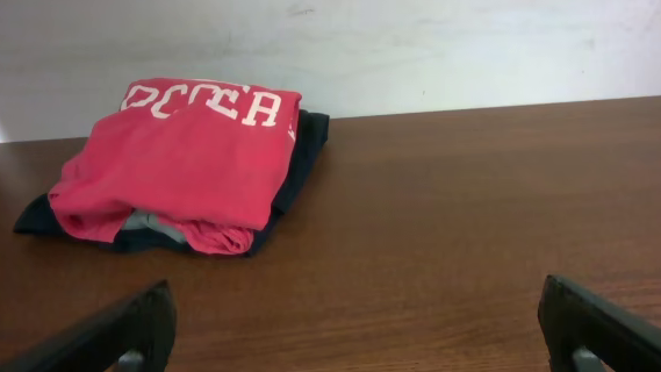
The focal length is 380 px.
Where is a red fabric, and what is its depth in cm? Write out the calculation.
Position in the image: (185, 161)
Edges: (80, 153), (285, 175)
Size in the image = sqrt((285 - 80)^2 + (175 - 153)^2) = 206 px
True size ≈ 20.0 cm
Distance from the camera = focal length * true size / size in the image = 380 * 20.0 / 206 = 36.9 cm
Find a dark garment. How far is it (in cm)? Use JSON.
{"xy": [37, 222], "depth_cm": 38.8}
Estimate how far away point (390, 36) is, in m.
0.569
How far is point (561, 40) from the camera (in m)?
0.590
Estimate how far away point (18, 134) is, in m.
0.604
